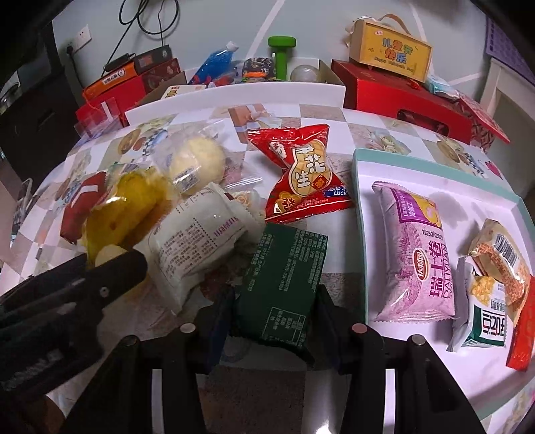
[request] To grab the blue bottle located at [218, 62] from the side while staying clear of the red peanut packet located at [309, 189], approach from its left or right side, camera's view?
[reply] Left
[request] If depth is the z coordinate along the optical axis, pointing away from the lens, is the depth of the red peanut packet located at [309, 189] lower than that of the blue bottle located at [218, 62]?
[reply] Yes
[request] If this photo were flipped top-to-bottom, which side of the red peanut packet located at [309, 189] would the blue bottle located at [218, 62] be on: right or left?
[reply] Left
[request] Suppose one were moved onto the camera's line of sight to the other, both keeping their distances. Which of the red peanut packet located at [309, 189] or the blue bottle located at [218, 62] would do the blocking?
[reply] The red peanut packet
